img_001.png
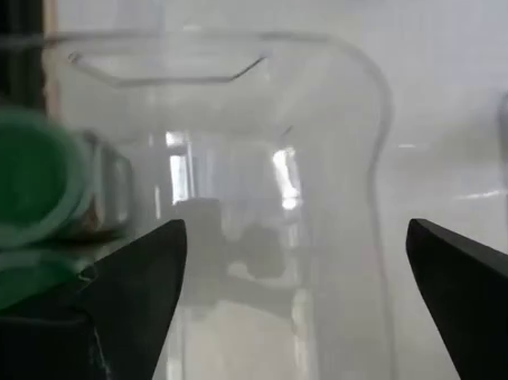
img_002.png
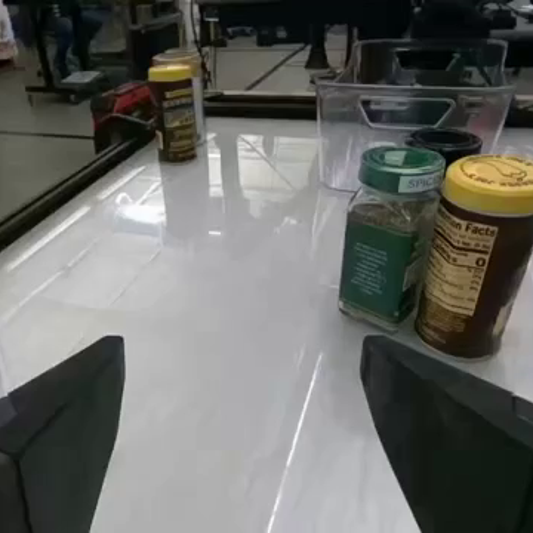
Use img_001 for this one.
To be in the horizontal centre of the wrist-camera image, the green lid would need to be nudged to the right.
